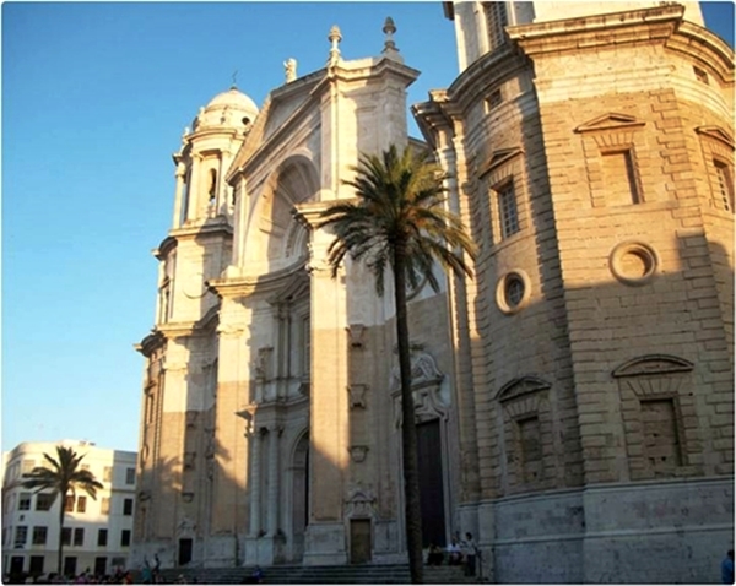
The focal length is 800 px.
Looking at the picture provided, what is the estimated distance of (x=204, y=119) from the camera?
52594mm

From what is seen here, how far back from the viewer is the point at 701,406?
62.8 ft

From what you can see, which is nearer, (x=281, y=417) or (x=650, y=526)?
(x=650, y=526)

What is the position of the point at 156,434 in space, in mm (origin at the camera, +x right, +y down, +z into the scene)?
(-12244, 8198, 46250)

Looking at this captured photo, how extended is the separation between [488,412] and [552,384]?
2.72 meters

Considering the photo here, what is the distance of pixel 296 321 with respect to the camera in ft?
121

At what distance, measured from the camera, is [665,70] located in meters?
22.3

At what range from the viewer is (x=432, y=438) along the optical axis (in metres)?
26.8

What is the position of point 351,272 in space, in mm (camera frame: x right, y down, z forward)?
(-652, -797, 31484)

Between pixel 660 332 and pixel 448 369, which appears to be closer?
pixel 660 332

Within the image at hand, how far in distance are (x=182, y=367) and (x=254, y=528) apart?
13.8m

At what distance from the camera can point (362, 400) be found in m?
29.6

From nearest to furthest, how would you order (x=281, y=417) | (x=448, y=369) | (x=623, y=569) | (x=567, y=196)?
(x=623, y=569) → (x=567, y=196) → (x=448, y=369) → (x=281, y=417)

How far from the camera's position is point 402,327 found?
20.1 m

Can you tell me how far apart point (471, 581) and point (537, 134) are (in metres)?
12.5

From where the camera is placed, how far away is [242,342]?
3897cm

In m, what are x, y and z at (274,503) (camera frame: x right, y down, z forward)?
(-4.05, 9.07, 34.47)

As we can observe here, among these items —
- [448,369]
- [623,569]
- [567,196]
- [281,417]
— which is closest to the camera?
[623,569]

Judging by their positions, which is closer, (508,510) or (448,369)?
(508,510)

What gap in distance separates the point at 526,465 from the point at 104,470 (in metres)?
65.9

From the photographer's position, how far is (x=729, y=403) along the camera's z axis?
19.0 meters

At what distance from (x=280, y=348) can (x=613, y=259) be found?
64.2 ft

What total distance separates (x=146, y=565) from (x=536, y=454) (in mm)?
26696
